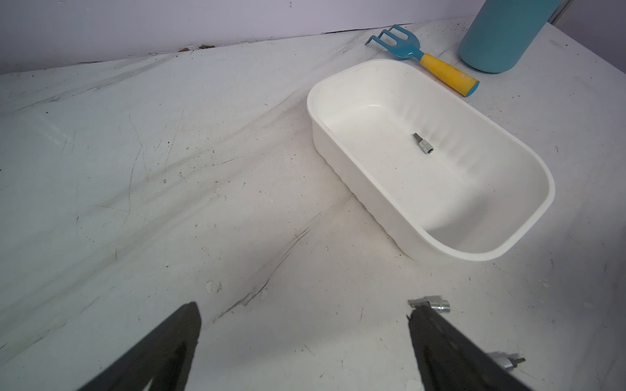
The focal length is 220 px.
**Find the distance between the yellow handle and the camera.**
0.361 metres, roughly.

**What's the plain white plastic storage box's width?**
About 0.166 metres across.

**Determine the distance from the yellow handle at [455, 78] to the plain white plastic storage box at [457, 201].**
Close to 0.218 metres.

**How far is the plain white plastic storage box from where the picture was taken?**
0.266 metres or so.

